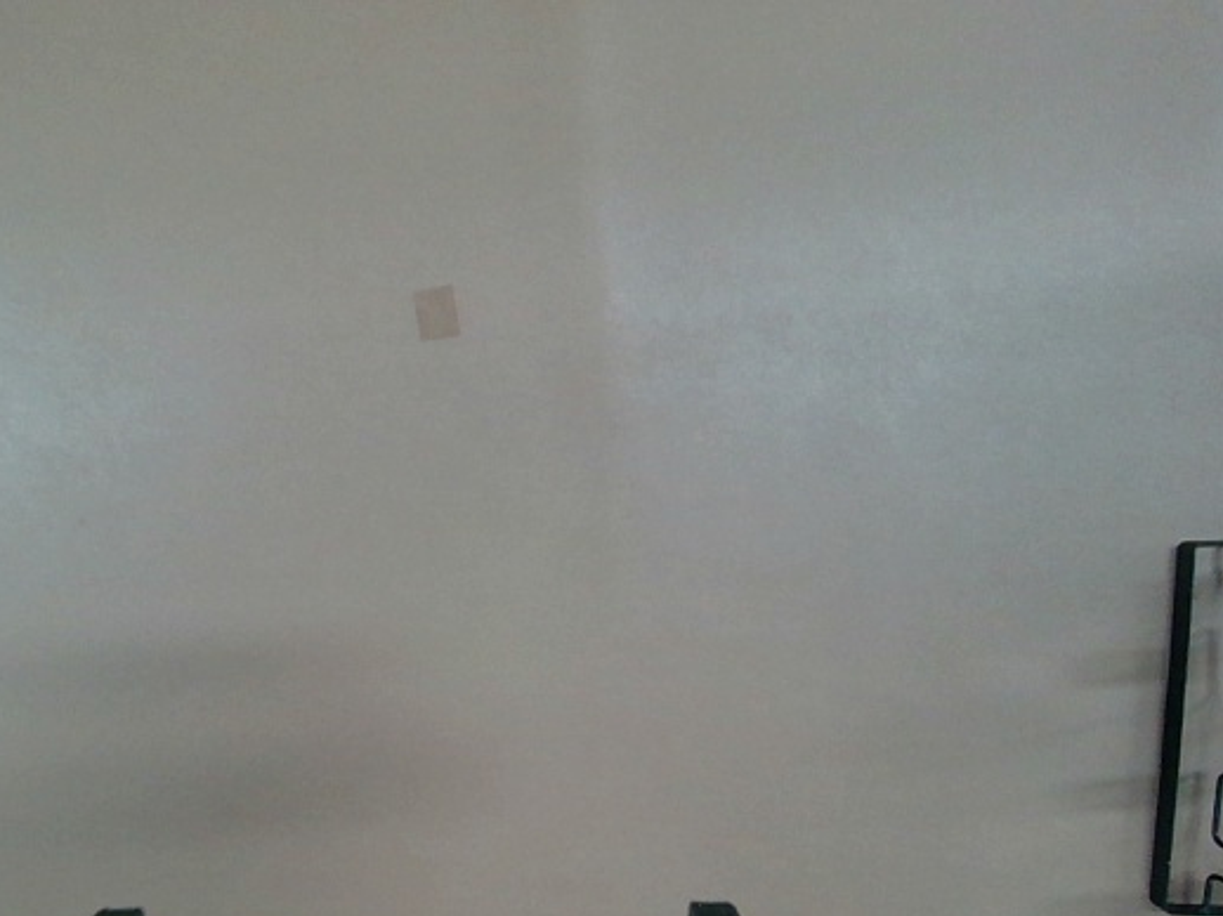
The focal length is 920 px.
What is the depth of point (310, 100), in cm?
52.8
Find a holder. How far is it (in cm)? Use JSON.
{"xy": [1191, 733], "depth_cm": 54.8}
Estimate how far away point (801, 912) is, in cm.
57.2
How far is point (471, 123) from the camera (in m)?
0.526
